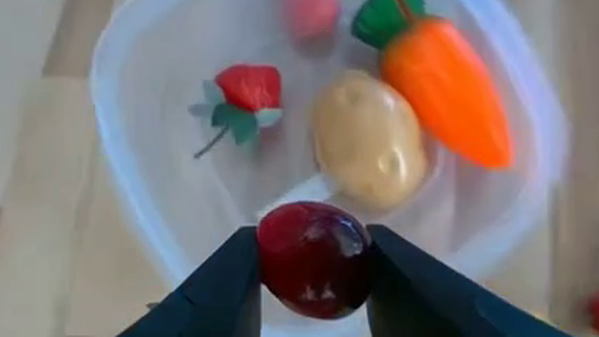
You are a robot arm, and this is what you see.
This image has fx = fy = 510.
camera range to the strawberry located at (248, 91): 0.219 m
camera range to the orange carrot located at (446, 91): 0.198 m
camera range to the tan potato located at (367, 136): 0.197 m
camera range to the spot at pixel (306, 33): 0.240 m
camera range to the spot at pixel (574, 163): 0.233 m
